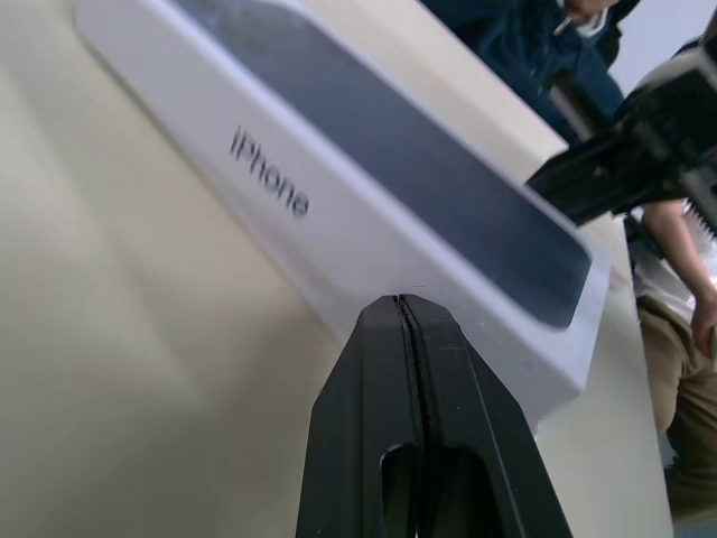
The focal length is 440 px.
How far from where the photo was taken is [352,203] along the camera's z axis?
0.325 ft

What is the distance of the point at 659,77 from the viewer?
17.8cm

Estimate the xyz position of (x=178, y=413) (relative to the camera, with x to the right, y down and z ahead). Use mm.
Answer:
(-36, 28, 88)

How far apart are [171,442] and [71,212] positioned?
5.7cm

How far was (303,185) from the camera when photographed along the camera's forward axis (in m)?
0.10

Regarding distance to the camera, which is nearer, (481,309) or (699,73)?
(481,309)

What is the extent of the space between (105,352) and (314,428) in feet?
0.16

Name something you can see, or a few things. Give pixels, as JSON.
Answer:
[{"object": "person", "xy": [672, 279]}]

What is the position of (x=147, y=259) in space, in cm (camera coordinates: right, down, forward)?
(-5.0, -0.3, 10.4)

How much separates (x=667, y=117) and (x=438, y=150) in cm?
10.0

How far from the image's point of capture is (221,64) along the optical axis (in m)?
0.11

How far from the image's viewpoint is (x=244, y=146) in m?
0.11

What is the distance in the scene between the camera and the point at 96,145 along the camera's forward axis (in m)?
0.12

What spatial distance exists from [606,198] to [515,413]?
0.16 meters

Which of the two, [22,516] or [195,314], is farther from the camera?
[195,314]

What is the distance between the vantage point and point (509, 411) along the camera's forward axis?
0.207 ft

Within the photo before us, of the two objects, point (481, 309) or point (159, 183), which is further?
point (159, 183)

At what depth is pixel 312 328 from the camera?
0.389 ft
